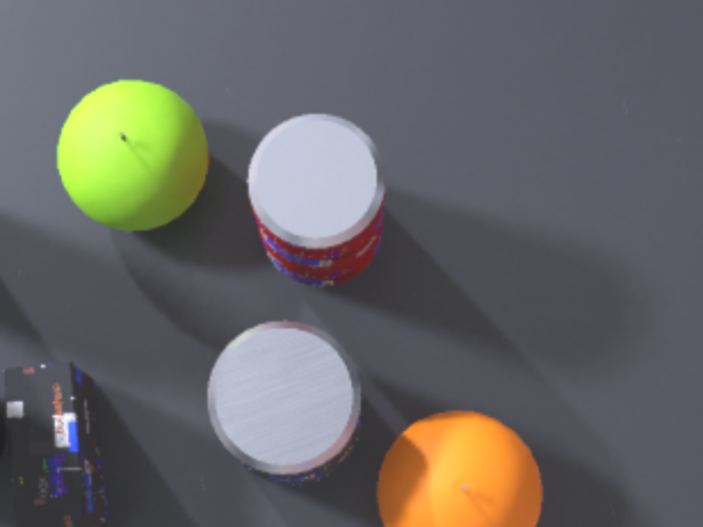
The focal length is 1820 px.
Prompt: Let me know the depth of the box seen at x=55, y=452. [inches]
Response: 35.1 in

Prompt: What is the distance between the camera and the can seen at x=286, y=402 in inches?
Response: 34.2 in

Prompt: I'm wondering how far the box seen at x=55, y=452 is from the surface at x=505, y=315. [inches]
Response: 10.1 in

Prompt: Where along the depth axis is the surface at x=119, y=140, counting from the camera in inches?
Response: 36.5 in

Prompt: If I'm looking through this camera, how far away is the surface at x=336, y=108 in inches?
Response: 39.6 in

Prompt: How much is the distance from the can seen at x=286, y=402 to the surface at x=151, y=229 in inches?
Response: 6.8 in

